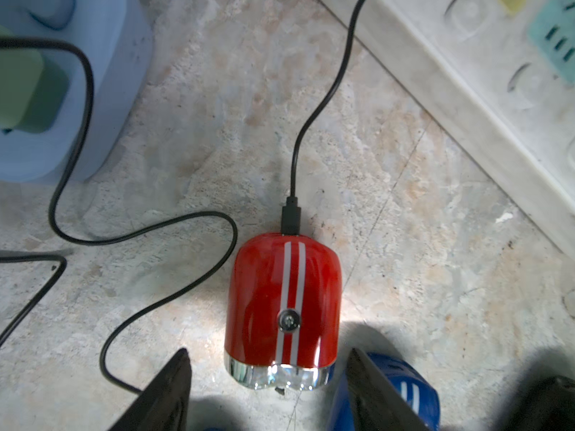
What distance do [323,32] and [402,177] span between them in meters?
0.086

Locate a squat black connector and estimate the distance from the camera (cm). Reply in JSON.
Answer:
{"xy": [291, 218], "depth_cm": 11.8}

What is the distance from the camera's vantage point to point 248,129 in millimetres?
128

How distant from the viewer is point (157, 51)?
0.386ft

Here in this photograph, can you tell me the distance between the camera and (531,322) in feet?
0.547

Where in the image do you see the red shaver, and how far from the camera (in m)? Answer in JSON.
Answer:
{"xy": [282, 299], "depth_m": 0.100}

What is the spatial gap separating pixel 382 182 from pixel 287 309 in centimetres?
8.7

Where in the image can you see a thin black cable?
[293, 172]

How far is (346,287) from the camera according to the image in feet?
0.473

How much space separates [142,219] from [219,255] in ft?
0.146

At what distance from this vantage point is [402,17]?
109mm

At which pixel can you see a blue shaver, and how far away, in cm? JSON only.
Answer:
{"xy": [424, 397], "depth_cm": 12.7}

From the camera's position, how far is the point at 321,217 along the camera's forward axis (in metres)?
0.138

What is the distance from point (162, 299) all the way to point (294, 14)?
159 mm

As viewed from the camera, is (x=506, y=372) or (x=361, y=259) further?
(x=506, y=372)

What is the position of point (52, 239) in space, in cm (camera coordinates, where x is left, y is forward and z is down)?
(12.4, 11.7, 1.2)

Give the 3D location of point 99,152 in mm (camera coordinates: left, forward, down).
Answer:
(88, 106, -28)

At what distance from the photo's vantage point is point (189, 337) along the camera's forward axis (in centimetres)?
13.3

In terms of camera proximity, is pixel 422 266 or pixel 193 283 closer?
pixel 193 283

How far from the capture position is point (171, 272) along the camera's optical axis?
128mm
